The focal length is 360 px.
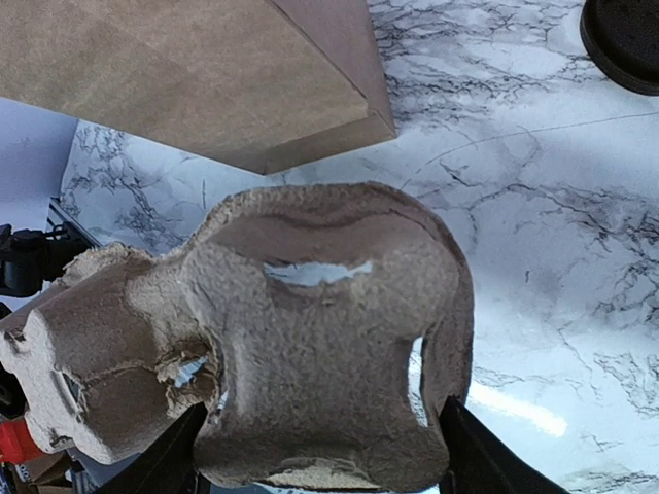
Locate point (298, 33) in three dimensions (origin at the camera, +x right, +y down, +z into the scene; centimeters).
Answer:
(-0.9, -8.1, 12.0)

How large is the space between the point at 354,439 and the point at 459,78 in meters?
0.239

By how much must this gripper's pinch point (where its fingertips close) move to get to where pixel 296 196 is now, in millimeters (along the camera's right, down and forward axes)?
(-8, -65, 2)

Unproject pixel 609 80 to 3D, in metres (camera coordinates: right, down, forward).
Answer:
(0.196, -0.111, 0.169)

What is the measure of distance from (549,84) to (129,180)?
45.8cm

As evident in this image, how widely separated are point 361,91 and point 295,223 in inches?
4.82

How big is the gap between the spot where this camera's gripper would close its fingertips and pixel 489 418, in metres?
0.172

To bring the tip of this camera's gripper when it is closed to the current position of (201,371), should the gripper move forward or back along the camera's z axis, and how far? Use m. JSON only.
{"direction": "forward", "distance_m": 0.019}

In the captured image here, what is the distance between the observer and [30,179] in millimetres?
521

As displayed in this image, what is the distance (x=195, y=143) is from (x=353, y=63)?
0.109 meters

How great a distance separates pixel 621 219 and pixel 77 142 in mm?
728

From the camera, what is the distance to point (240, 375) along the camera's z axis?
0.234ft

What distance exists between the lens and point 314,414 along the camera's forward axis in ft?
0.233

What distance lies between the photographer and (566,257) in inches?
7.34

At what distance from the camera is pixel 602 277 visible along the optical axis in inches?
6.84

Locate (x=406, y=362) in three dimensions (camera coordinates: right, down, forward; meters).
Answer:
(0.018, 0.025, 0.072)

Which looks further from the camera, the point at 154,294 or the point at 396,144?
the point at 396,144

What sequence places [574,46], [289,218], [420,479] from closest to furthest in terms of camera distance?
1. [420,479]
2. [289,218]
3. [574,46]

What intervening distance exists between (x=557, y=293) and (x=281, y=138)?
0.203m

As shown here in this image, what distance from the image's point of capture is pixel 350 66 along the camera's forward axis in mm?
168

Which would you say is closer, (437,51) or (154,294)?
(154,294)

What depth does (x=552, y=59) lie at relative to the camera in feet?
0.617

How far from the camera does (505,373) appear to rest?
202 millimetres

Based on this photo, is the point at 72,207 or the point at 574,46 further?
the point at 72,207

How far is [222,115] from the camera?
18.3 centimetres

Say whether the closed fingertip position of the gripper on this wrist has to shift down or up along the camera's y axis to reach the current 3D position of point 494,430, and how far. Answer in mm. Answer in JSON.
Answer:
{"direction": "down", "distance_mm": 76}

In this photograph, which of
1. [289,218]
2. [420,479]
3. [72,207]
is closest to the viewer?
[420,479]
